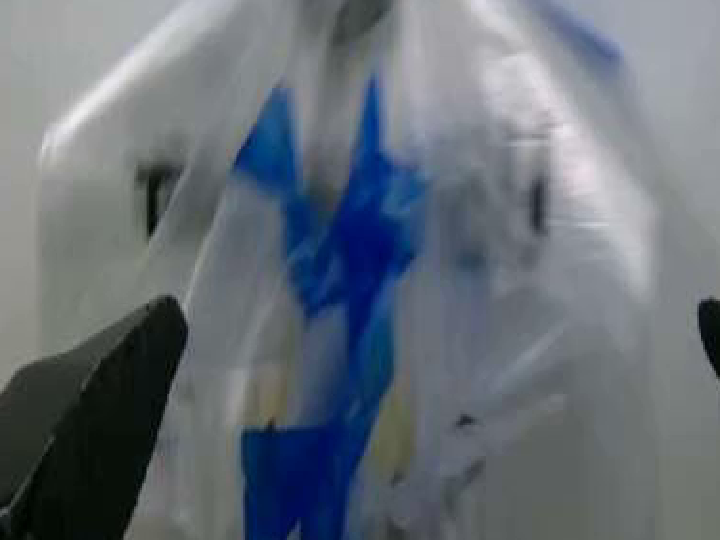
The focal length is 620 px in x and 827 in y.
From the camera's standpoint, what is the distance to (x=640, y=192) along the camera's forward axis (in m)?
0.239

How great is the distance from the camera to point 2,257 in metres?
0.465

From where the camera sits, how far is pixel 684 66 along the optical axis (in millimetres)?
298

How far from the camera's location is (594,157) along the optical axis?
24.5 cm

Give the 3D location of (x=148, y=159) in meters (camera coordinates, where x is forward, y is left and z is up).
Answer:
(0.339, 0.113, 0.044)

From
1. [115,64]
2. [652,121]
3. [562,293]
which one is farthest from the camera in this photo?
[115,64]

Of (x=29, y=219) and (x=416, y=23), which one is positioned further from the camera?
(x=29, y=219)

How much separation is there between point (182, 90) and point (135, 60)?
30 millimetres

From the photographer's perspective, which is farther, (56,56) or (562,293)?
(56,56)

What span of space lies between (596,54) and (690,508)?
0.573 feet

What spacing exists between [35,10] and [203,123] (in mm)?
192

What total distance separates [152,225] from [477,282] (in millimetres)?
177

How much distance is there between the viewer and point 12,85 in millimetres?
456

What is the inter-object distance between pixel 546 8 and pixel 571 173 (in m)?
0.101

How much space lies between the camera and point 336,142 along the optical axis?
0.334 metres

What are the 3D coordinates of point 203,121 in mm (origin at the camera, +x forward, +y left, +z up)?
(341, 84, 60)

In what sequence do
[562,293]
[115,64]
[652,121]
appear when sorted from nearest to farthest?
1. [562,293]
2. [652,121]
3. [115,64]

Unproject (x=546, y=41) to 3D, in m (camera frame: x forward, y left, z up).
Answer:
(0.278, -0.083, 0.076)

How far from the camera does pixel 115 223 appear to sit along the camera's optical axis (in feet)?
1.114

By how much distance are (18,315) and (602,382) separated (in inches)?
16.16

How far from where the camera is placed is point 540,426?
25.9cm

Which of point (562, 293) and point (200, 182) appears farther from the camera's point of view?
point (200, 182)

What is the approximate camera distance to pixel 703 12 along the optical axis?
0.965ft
